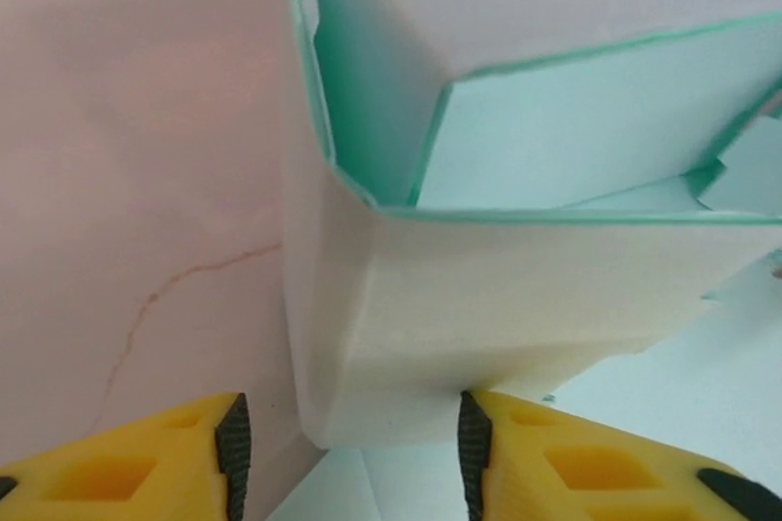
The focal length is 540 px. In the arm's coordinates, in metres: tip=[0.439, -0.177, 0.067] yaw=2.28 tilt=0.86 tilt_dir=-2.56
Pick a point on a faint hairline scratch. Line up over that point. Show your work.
Faint hairline scratch: pixel (258, 252)
Going straight down, the gripper lands at: (351, 419)
Error right in the picture ≈ -0.021 m
Error up in the picture ≈ 0.047 m
Picture right, in the arm's axes = (cos(yaw), sin(yaw)) = (cos(2.28), sin(2.28)) = (-0.651, 0.759)
Picture up, in the arm's axes = (-sin(yaw), cos(yaw)) = (-0.759, -0.651)
Move = error right × picture right + error up × picture up = -0.021 × (-0.651, 0.759) + 0.047 × (-0.759, -0.651) = (-0.022, -0.047) m
Target = tip + move = (0.439, -0.177) + (-0.022, -0.047) = (0.417, -0.224) m
Distance to move = √((-0.022)² + (-0.047)²) = 0.052 m
Lined up already (within 0.02 m)? 0.052 ≥ 0.02, so no
